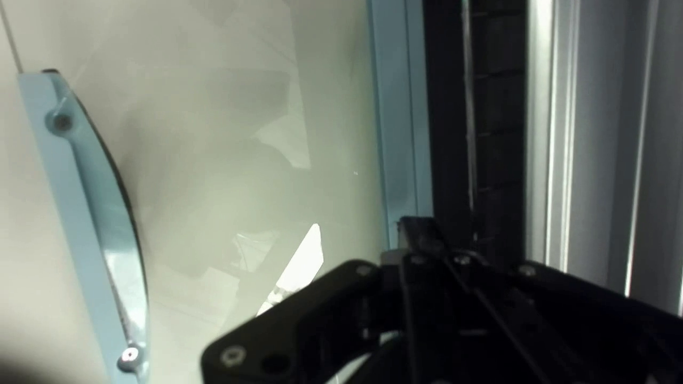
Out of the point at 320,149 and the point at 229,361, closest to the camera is the point at 229,361.
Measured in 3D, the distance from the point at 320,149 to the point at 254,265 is 3.0 inches.
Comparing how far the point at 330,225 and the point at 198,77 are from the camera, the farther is the point at 330,225.
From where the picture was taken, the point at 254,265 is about 8.8 inches away.
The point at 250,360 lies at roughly 3.4 inches from the camera.
